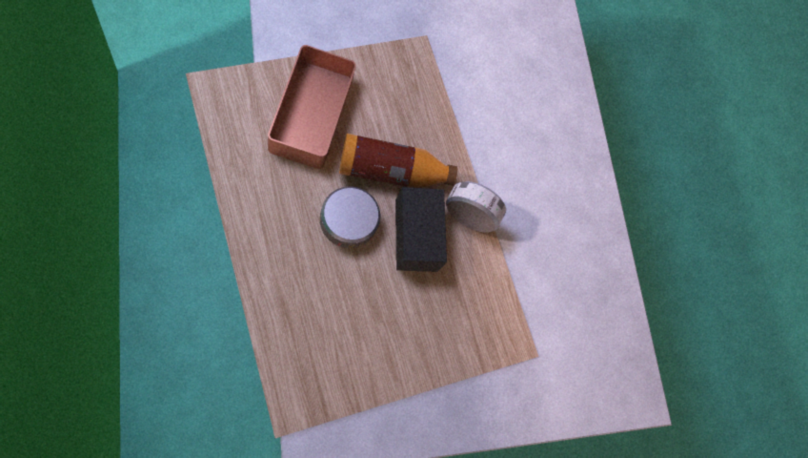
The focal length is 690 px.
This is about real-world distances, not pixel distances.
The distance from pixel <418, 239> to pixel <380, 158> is 12.8cm.
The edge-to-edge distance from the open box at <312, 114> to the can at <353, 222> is 4.8cm.
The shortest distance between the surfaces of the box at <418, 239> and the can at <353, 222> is 2.8cm.
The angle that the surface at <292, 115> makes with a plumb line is 90°.
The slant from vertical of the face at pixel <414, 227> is 90°.
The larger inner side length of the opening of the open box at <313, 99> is 16.2cm.
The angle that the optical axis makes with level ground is 69°.
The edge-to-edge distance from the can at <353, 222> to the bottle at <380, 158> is 1.8cm.
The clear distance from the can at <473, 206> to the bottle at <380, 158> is 0.6cm.
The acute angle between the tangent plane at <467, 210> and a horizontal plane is 90°.
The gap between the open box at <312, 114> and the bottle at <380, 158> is 1.8cm.
